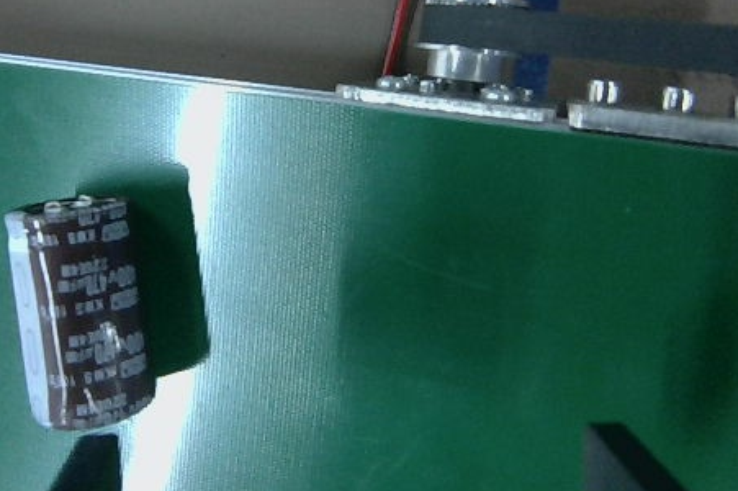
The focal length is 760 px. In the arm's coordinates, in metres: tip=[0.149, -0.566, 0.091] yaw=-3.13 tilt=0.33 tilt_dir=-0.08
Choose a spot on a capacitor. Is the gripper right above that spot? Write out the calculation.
Capacitor: at (87, 373)
Going straight down, the gripper lands at: (372, 403)
Offset right in the picture ≈ -0.067 m
Offset up in the picture ≈ 0.007 m
Picture right, in the arm's axes = (cos(yaw), sin(yaw)) = (cos(-3.13), sin(-3.13)) = (-1.000, -0.012)
Picture up, in the arm's axes = (-sin(yaw), cos(yaw)) = (0.012, -1.000)
Move = offset right · picture right + offset up · picture up = -0.067 · (-1.000, -0.012) + 0.007 · (0.012, -1.000) = (0.067, -0.006) m
New position = tip + move = (0.149, -0.566) + (0.067, -0.006) = (0.216, -0.572) m
Length of the move = √(0.067² + (-0.006)²) = 0.067 m
Lined up (within 0.02 m)? 0.067 ≥ 0.02, so no
